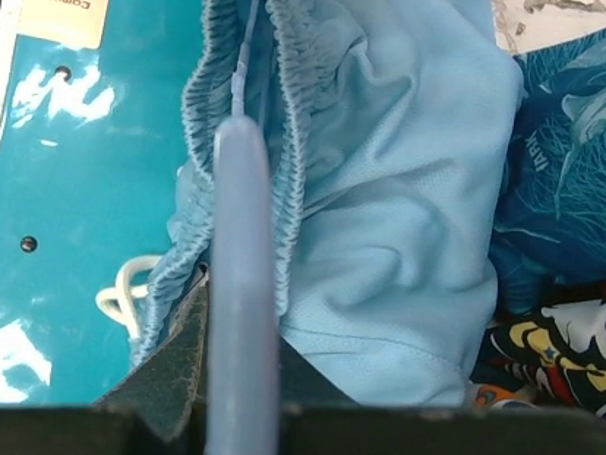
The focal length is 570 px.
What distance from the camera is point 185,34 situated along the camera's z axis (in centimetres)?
28.9

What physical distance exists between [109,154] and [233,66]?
9.3 centimetres

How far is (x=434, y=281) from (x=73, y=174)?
0.597 feet

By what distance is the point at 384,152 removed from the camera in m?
0.240

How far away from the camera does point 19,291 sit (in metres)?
0.266

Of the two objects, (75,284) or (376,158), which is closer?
(376,158)

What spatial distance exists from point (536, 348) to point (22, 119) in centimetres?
25.9

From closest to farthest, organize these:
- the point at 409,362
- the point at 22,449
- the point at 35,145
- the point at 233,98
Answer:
the point at 22,449, the point at 233,98, the point at 409,362, the point at 35,145

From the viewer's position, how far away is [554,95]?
0.876 ft

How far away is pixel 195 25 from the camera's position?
291mm

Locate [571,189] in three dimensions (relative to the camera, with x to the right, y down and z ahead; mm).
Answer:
(104, -15, 235)

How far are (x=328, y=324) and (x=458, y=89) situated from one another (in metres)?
0.112

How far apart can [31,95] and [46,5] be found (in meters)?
0.047

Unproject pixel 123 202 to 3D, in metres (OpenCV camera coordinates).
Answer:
(-0.090, -0.012, 0.279)

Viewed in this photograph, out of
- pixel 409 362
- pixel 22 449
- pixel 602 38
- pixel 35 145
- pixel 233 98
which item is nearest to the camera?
pixel 22 449

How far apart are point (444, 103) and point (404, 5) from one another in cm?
5.4

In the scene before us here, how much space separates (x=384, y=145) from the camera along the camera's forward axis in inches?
9.46

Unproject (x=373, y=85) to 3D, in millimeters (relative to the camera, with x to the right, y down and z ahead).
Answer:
(29, -59, 244)

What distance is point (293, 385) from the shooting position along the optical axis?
0.286 feet

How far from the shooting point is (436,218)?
25.6 cm

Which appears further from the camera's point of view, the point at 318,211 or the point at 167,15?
the point at 167,15

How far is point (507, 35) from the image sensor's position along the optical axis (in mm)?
369

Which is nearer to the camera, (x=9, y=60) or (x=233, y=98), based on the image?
(x=233, y=98)
